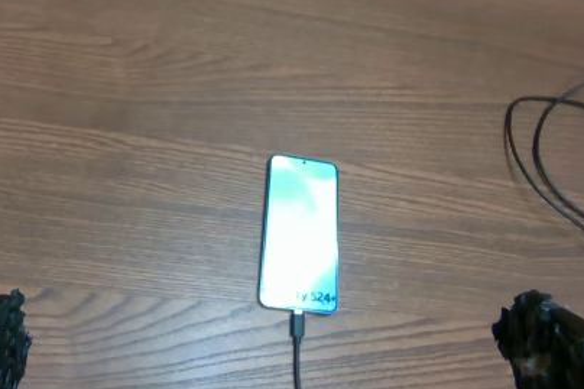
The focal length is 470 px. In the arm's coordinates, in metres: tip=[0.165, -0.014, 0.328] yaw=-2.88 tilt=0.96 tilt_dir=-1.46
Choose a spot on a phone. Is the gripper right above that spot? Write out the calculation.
Phone: at (299, 258)
Where the gripper would land: (158, 383)
Gap right in the picture ~ 0.124 m
Gap up in the picture ~ 0.113 m
Picture right, in the arm's axes = (cos(yaw), sin(yaw)) = (cos(-2.88), sin(-2.88)) = (-0.966, -0.259)
Picture up, in the arm's axes = (-sin(yaw), cos(yaw)) = (0.259, -0.966)
Move = gap right * picture right + gap up * picture up = 0.124 * (-0.966, -0.259) + 0.113 * (0.259, -0.966) = (-0.091, -0.141) m
Goal = tip + move = (0.165, -0.014) + (-0.091, -0.141) = (0.074, -0.155) m
Distance to move = sqrt((-0.091)**2 + (-0.141)**2) = 0.168 m
Lined up (within 0.02 m)? 0.168 >= 0.02, so no
